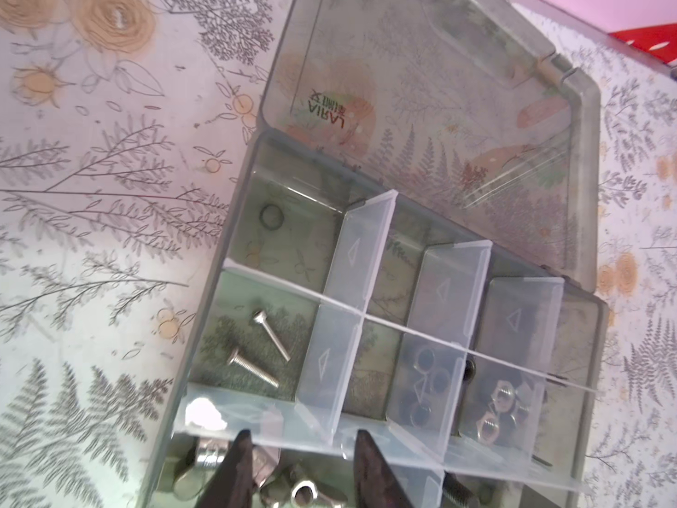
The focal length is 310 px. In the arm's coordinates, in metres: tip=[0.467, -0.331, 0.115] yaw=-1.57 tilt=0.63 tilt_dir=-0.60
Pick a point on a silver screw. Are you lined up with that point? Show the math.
Silver screw: pixel (258, 318)
Spot straight below the gripper: (247, 362)
Offset right in the image: about 0.007 m
Offset up in the image: about 0.024 m
Image right, in the arm's axes = (cos(yaw), sin(yaw)) = (cos(-1.57), sin(-1.57)) = (0.001, -1.000)
Image up, in the arm's axes = (-sin(yaw), cos(yaw)) = (1.000, 0.001)
Move = offset right * image right + offset up * image up = 0.007 * (0.001, -1.000) + 0.024 * (1.000, 0.001) = (0.024, -0.007) m
Target = tip + move = (0.467, -0.331) + (0.024, -0.007) = (0.491, -0.338) m
Distance to move = sqrt(0.024^2 + (-0.007)^2) = 0.025 m
Lined up (within 0.02 m)? 0.025 >= 0.02, so no
